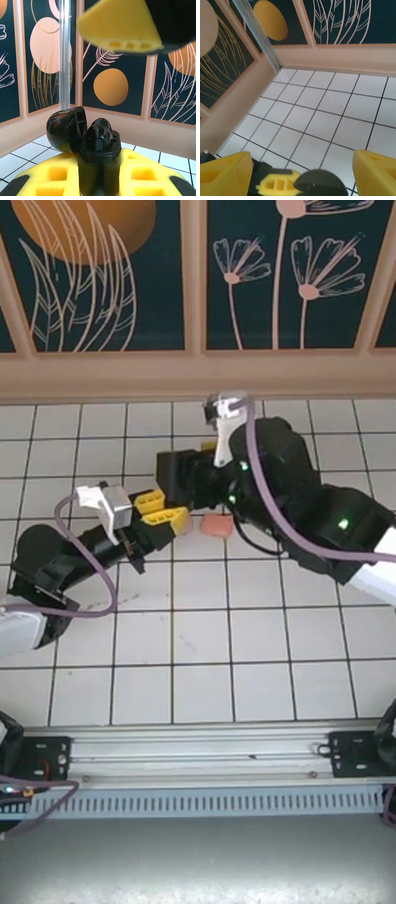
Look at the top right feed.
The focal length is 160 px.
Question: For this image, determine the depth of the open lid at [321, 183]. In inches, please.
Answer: The open lid at [321, 183] sits about 5.2 inches away.

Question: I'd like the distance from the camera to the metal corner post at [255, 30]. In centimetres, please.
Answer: Around 74.7 centimetres.

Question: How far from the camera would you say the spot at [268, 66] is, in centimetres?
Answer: The camera is 86.5 centimetres from the spot at [268, 66].

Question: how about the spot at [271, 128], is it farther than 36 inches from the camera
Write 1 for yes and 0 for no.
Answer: 0

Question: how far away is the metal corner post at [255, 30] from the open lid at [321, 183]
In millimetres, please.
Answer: Around 755 millimetres.

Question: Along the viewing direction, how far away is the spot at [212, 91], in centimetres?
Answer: Approximately 64.8 centimetres.

